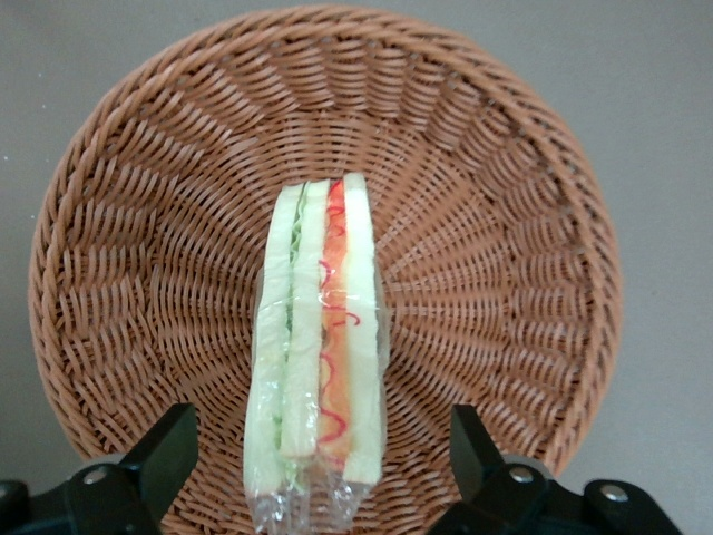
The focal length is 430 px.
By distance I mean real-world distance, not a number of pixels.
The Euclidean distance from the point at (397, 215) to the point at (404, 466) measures 15.2 cm.
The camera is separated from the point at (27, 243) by 26.2 cm.
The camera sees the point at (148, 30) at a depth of 24.7 cm.
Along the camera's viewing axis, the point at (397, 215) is 24.7 cm out.
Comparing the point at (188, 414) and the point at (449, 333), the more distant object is the point at (449, 333).
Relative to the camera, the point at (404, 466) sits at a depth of 26.4 cm.
